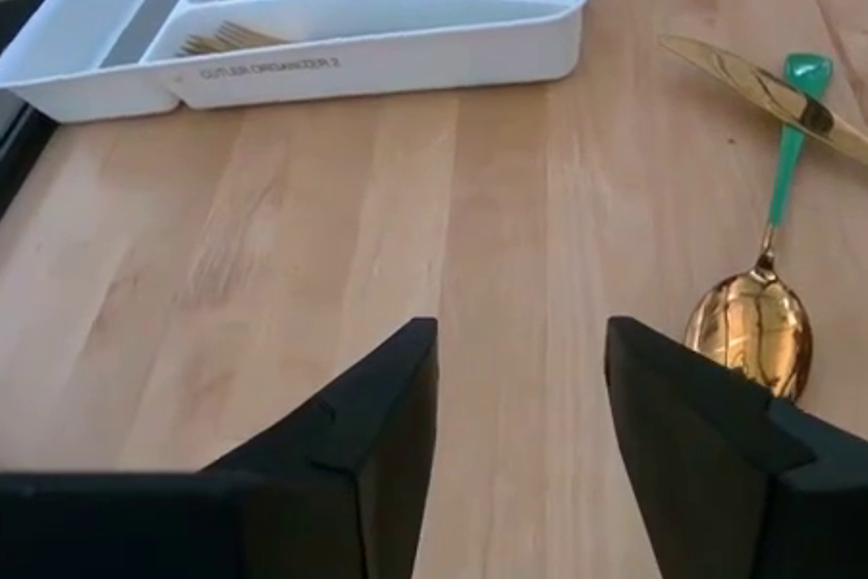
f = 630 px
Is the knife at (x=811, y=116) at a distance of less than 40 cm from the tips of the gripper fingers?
Yes
